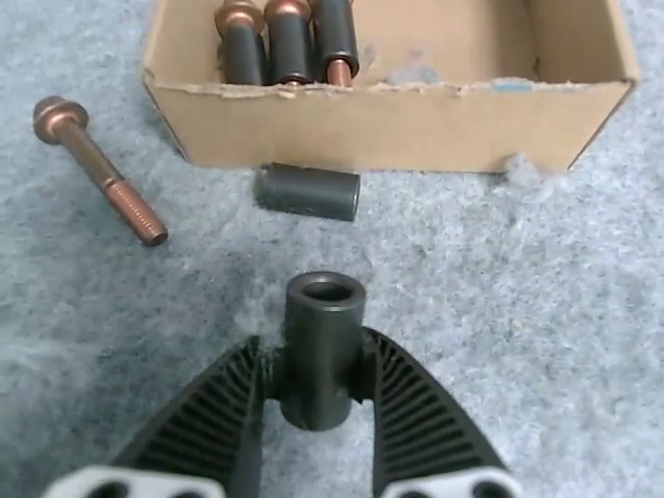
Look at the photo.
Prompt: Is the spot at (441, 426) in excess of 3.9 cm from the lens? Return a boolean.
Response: True

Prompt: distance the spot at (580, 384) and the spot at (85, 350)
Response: 16.2 cm

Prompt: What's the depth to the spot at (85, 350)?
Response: 15.5 cm

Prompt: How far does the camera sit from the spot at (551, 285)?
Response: 16.5 cm

